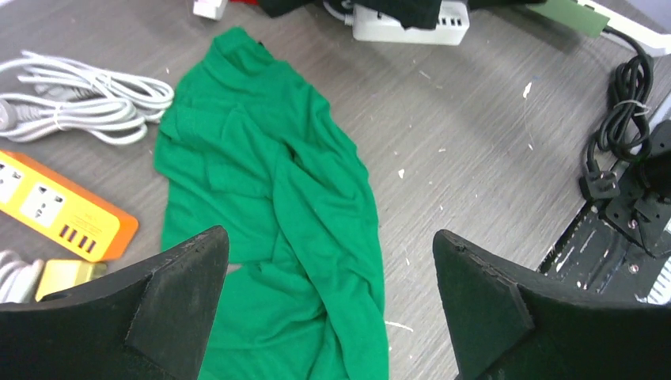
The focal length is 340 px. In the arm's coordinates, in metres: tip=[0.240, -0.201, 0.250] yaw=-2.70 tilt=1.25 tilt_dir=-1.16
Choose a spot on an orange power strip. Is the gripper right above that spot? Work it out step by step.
Orange power strip: pixel (45, 201)
Where the gripper would land: (314, 284)
Offset right in the image: about -0.265 m
Offset up in the image: about 0.076 m
Image right, in the arm's axes = (cos(yaw), sin(yaw)) = (cos(-2.70), sin(-2.70)) = (-0.904, -0.427)
Image up, in the arm's axes = (-sin(yaw), cos(yaw)) = (0.427, -0.904)
Move = offset right * image right + offset up * image up = -0.265 * (-0.904, -0.427) + 0.076 * (0.427, -0.904) = (0.272, 0.044) m
Goal = tip + move = (0.240, -0.201) + (0.272, 0.044) = (0.512, -0.157) m
Distance to move = sqrt(0.272^2 + 0.044^2) = 0.276 m
Lined up (within 0.02 m)? 0.276 >= 0.02, so no
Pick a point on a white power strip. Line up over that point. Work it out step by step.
White power strip: pixel (376, 27)
Where the gripper would land: (314, 284)
Offset right in the image: about 0.076 m
Offset up in the image: about 0.334 m
Image right, in the arm's axes = (cos(yaw), sin(yaw)) = (cos(-2.70), sin(-2.70)) = (-0.904, -0.427)
Image up, in the arm's axes = (-sin(yaw), cos(yaw)) = (0.427, -0.904)
Move = offset right * image right + offset up * image up = 0.076 * (-0.904, -0.427) + 0.334 * (0.427, -0.904) = (0.074, -0.334) m
Goal = tip + move = (0.240, -0.201) + (0.074, -0.334) = (0.314, -0.535) m
Distance to move = sqrt(0.074^2 + (-0.334)^2) = 0.342 m
Lined up already (within 0.02 m)? 0.342 >= 0.02, so no
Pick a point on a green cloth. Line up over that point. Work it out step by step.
Green cloth: pixel (262, 166)
Where the gripper would land: (314, 284)
Offset right in the image: about -0.060 m
Offset up in the image: about 0.126 m
Image right, in the arm's axes = (cos(yaw), sin(yaw)) = (cos(-2.70), sin(-2.70)) = (-0.904, -0.427)
Image up, in the arm's axes = (-sin(yaw), cos(yaw)) = (0.427, -0.904)
Move = offset right * image right + offset up * image up = -0.060 * (-0.904, -0.427) + 0.126 * (0.427, -0.904) = (0.108, -0.088) m
Goal = tip + move = (0.240, -0.201) + (0.108, -0.088) = (0.348, -0.289) m
Distance to move = sqrt(0.108^2 + (-0.088)^2) = 0.139 m
Lined up already (within 0.02 m)? 0.139 >= 0.02, so no
